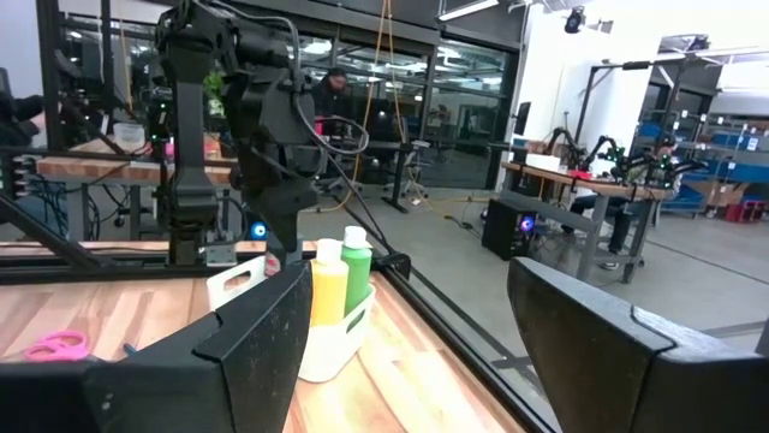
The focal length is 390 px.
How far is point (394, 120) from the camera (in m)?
5.036
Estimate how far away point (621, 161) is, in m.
3.058
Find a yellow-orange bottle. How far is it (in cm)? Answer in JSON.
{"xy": [329, 268], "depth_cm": 43.6}
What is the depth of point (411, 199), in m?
5.511
